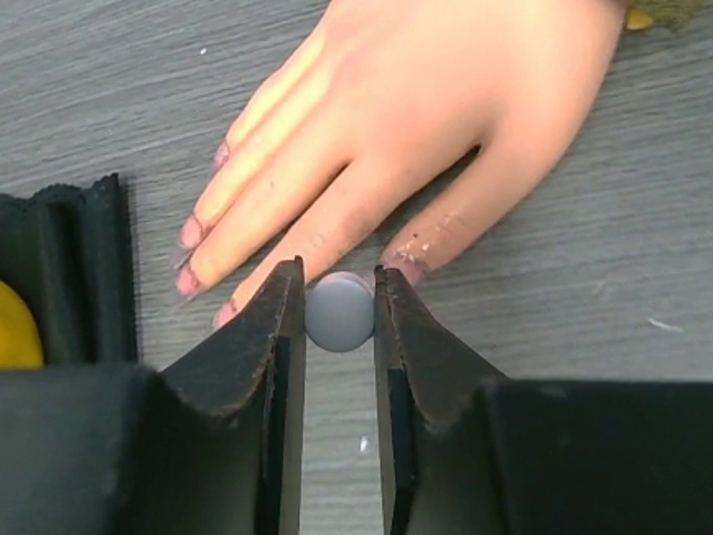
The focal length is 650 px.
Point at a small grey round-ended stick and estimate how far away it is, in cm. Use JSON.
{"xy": [341, 321], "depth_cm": 12.8}
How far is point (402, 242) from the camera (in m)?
0.19
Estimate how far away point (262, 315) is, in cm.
11.0
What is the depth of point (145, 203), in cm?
24.1
